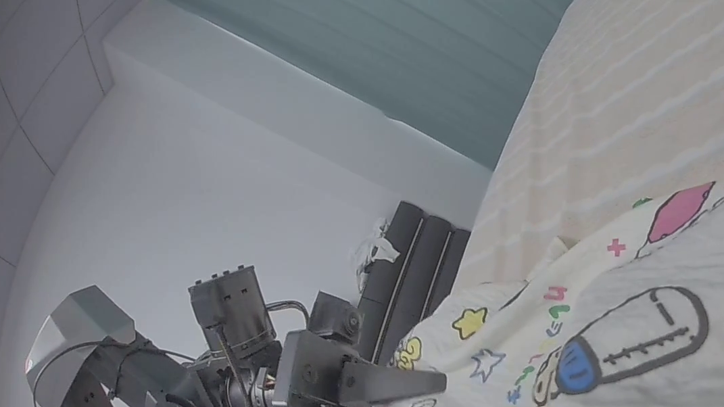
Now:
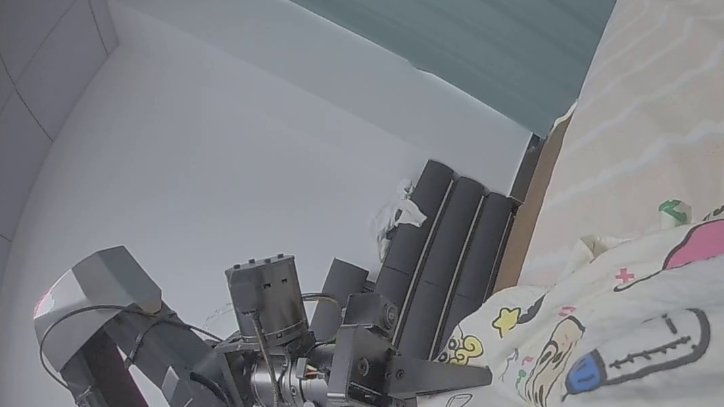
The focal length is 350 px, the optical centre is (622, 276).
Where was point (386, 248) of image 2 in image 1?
[364, 281]
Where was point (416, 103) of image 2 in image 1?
[388, 150]
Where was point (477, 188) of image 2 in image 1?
[444, 225]
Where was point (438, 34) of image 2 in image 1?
[406, 89]
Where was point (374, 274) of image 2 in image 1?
[354, 305]
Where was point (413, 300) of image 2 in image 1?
[389, 326]
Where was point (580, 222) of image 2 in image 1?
[468, 284]
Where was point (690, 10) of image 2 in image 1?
[538, 136]
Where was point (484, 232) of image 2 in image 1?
[451, 265]
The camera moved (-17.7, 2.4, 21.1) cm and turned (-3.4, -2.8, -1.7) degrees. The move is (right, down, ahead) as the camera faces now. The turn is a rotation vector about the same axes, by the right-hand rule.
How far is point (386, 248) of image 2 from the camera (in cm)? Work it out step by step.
In image 1: (364, 281)
Lens distortion: too large to triangulate
Estimated depth: about 149.2 cm
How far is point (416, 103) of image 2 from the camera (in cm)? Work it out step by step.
In image 1: (388, 150)
Lens distortion: too large to triangulate
Estimated depth: about 154.9 cm
